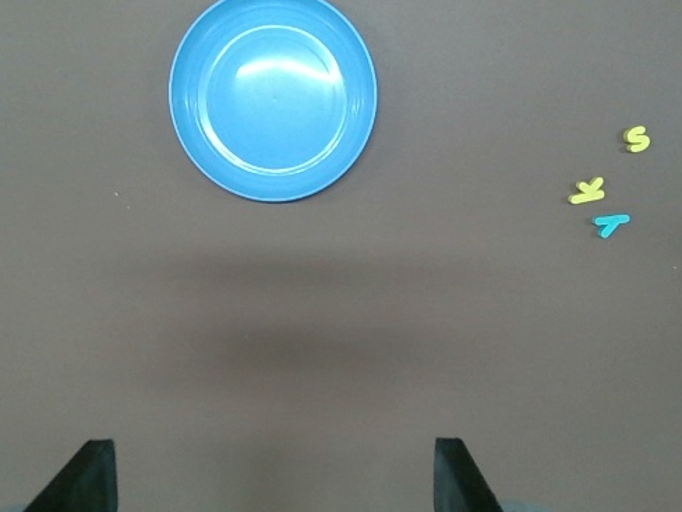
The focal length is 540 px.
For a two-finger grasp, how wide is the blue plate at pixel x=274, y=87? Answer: 19.8 cm
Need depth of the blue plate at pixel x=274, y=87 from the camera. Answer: 52.6 cm
